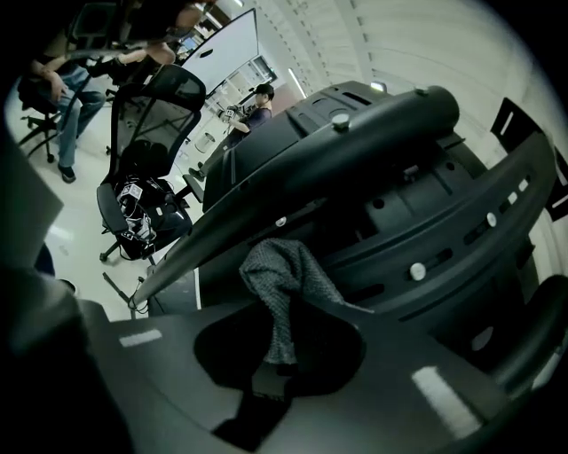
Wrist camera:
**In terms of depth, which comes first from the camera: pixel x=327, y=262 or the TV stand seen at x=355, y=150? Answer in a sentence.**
Checking pixel x=327, y=262 against the TV stand seen at x=355, y=150, the one with less depth is the TV stand seen at x=355, y=150.

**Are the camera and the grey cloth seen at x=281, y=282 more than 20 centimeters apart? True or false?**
false

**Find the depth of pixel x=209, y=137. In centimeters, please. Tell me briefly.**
Pixel x=209, y=137 is at a depth of 185.5 centimeters.

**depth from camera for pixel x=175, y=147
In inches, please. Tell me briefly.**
Measured from the camera, pixel x=175, y=147 is 24.7 inches away.

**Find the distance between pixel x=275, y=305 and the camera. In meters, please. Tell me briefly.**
The distance from the camera to pixel x=275, y=305 is 0.082 meters.

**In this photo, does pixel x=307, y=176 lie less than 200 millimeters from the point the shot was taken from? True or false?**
true

